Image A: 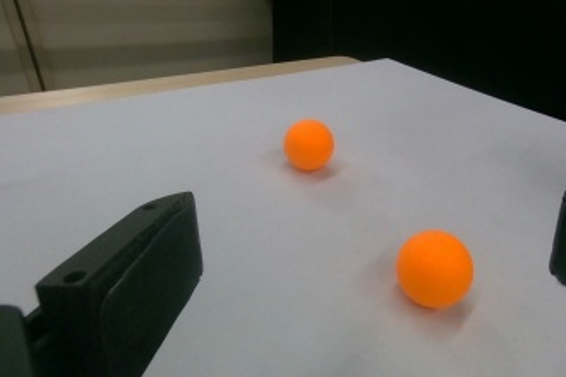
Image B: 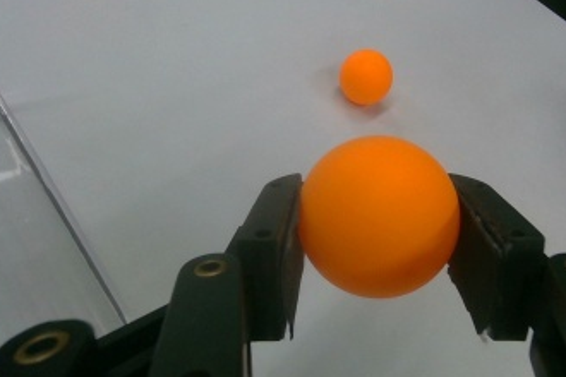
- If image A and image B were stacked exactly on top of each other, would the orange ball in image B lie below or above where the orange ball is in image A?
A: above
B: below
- A
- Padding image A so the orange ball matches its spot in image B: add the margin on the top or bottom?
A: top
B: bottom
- B
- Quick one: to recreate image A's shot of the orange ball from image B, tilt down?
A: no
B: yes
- A
